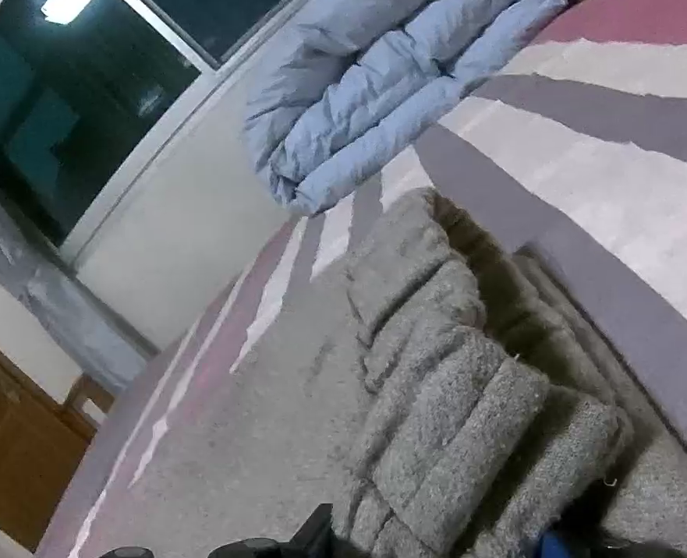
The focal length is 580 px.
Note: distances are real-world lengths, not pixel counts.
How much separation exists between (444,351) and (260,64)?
818 mm

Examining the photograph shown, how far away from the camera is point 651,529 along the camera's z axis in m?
0.110

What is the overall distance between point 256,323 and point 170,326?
1420 millimetres

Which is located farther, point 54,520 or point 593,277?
point 54,520

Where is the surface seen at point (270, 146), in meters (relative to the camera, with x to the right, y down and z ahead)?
(-0.111, -0.201, 0.862)

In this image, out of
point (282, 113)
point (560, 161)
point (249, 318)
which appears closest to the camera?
point (560, 161)

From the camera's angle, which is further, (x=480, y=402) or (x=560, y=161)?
(x=560, y=161)

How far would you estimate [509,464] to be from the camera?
0.382 ft

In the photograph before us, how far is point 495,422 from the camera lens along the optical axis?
11.4cm

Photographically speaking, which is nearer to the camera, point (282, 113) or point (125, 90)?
point (282, 113)

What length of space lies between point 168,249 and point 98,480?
113.9 cm

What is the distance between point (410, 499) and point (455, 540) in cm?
1.3

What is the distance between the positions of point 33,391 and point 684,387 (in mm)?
2373

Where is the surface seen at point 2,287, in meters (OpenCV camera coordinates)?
(-1.211, -0.021, 1.819)

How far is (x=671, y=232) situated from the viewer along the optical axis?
19.4 centimetres

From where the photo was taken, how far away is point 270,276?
32.03 inches

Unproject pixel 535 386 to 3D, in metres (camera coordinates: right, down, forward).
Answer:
(0.040, 0.022, 0.117)

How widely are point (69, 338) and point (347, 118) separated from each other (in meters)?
1.444

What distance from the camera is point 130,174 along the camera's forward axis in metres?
1.856

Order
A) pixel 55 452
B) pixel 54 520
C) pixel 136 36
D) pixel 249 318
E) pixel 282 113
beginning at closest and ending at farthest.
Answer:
pixel 249 318 < pixel 282 113 < pixel 54 520 < pixel 136 36 < pixel 55 452

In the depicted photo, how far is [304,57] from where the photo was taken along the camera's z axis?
808 millimetres

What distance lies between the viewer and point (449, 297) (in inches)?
6.03

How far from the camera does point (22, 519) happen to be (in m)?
2.267
